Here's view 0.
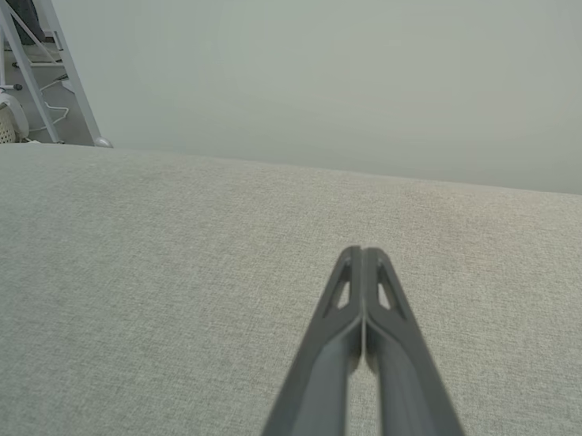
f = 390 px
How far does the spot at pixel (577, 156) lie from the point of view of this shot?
Looks like 48.5 cm.
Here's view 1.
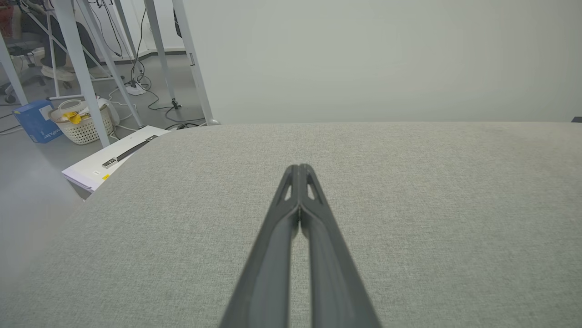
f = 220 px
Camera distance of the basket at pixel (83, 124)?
The basket at pixel (83, 124) sits about 96.1 cm away.
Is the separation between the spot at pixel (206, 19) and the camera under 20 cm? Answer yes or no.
No.
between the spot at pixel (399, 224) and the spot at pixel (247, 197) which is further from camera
The spot at pixel (247, 197), it's more distant.
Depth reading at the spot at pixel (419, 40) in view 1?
It's roughly 50.7 cm from the lens.
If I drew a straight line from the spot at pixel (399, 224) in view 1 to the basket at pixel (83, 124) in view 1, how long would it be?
roughly 129.0 cm
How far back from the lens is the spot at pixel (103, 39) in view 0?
The spot at pixel (103, 39) in view 0 sits about 69.2 cm away.
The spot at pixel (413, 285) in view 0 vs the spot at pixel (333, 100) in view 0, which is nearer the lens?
The spot at pixel (413, 285) in view 0 is closer.
